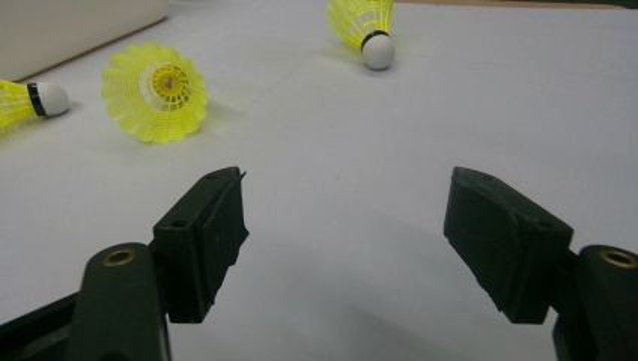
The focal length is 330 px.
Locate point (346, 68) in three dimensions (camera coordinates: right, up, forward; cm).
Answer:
(2.5, 9.8, 28.5)

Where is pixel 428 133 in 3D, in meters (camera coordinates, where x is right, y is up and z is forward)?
(0.070, 0.030, 0.208)

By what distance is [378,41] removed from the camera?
261mm

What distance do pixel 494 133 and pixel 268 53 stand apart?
22.5cm

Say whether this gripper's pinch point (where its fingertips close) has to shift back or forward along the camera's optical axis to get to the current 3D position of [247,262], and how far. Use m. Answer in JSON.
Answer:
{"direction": "forward", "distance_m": 0.037}

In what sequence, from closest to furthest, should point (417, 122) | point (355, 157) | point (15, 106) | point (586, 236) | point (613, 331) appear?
point (613, 331)
point (586, 236)
point (355, 157)
point (417, 122)
point (15, 106)

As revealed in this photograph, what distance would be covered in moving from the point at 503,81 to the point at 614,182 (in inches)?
4.41

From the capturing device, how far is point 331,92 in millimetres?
257

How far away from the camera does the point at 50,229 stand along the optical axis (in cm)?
17.6

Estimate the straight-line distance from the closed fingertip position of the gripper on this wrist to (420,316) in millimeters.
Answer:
57

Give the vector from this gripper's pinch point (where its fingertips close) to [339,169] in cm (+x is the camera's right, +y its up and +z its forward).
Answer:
(0.3, 1.3, 7.8)

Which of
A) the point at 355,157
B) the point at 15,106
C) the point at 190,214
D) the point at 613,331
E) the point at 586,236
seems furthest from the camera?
the point at 15,106

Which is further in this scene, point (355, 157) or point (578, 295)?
point (355, 157)

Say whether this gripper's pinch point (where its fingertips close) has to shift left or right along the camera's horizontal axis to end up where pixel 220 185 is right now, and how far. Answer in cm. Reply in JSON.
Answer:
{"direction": "left", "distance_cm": 3.5}

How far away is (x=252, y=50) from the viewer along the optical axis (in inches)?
13.26

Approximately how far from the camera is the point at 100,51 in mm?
378

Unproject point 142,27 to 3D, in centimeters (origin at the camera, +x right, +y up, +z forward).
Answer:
(-22.6, 19.6, 41.7)

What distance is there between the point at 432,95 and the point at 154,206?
0.660 ft

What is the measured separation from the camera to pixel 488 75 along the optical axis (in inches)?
10.02

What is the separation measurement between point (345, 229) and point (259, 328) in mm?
59

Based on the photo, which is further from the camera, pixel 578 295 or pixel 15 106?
pixel 15 106

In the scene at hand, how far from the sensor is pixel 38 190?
20.2cm

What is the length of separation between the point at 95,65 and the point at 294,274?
0.349 metres

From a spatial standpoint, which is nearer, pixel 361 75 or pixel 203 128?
pixel 203 128

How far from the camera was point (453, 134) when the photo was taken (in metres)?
0.204

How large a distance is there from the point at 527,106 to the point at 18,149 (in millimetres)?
362

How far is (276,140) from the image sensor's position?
8.54 inches
